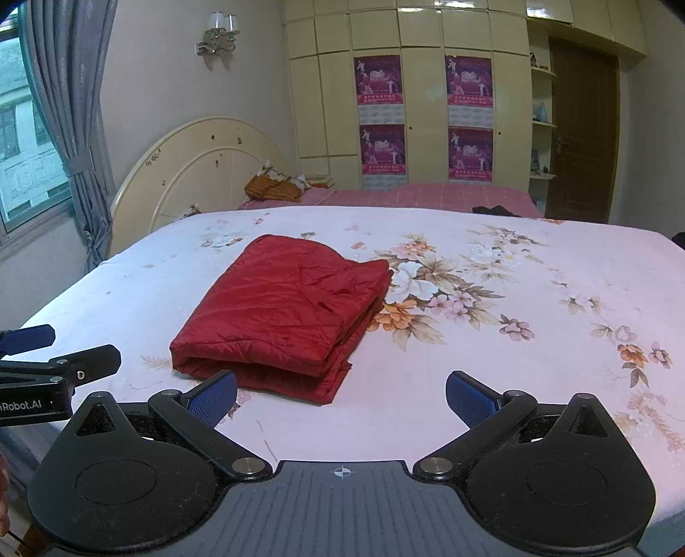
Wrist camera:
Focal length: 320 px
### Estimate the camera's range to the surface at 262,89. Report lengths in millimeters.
2007 mm

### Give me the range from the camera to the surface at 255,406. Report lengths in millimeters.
338 mm

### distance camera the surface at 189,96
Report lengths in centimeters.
138.4 cm

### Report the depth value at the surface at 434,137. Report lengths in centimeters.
236.2 cm

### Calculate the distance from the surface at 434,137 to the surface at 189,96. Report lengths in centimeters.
190.4 cm

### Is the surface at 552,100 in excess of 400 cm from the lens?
no

